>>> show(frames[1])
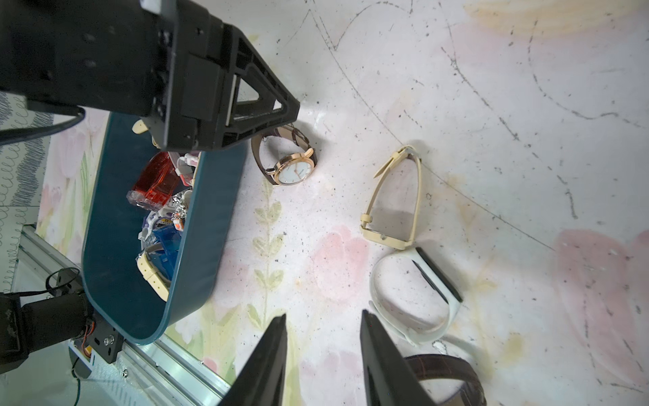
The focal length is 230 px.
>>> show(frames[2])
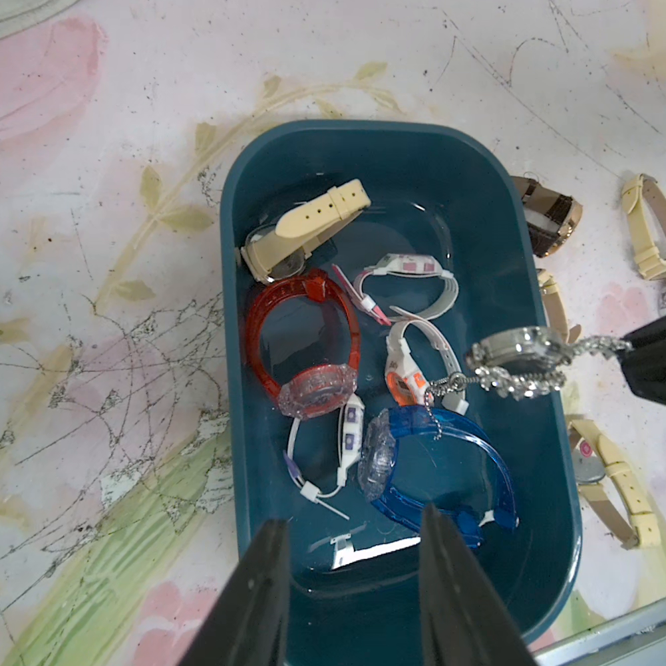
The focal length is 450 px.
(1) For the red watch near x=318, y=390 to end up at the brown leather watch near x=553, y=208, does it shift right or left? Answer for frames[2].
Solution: right
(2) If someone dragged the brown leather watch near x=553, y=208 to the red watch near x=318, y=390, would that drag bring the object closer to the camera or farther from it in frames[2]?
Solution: closer
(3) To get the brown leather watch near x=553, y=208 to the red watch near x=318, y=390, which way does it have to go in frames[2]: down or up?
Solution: down
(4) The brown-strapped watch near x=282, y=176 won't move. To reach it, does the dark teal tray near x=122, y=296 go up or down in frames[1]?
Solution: up
